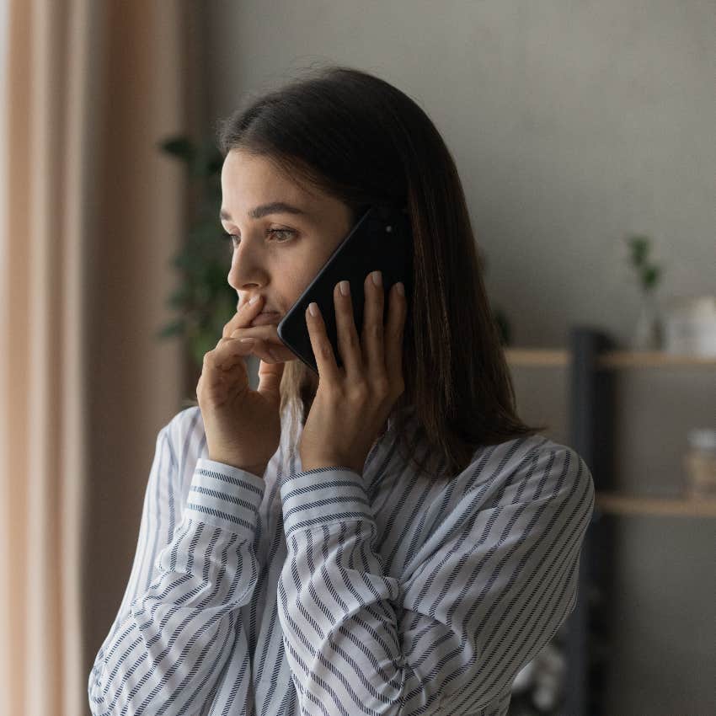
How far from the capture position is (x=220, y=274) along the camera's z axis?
8.94 ft

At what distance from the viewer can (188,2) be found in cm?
312

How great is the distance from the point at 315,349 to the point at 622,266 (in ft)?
6.88

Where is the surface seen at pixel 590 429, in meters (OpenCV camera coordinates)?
(0.65, 0.20, 2.60)

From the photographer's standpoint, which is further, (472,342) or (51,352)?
(51,352)

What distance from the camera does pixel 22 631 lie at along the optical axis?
7.98 ft

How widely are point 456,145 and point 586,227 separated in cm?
49

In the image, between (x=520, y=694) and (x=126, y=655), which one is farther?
(x=520, y=694)

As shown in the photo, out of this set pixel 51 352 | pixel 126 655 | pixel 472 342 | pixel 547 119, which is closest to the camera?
pixel 126 655

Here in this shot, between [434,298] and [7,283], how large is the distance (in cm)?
168

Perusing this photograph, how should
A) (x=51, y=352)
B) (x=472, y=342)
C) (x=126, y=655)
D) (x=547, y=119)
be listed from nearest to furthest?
1. (x=126, y=655)
2. (x=472, y=342)
3. (x=51, y=352)
4. (x=547, y=119)

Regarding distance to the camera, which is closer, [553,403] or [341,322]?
[341,322]

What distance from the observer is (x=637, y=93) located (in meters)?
2.88

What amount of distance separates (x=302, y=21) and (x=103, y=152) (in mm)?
848

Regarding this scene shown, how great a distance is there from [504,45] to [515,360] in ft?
3.39

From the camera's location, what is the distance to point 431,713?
0.87 m

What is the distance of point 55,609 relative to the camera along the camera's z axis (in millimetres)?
2477

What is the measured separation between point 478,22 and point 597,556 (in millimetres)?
1719

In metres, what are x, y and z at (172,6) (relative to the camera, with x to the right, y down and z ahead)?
(-0.59, -1.12, 2.97)

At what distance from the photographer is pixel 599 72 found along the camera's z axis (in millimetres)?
2906

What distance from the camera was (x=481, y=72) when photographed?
9.82 ft

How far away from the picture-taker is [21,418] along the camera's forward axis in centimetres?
245

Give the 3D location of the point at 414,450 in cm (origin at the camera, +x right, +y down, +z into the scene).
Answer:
(7, 11, 109)
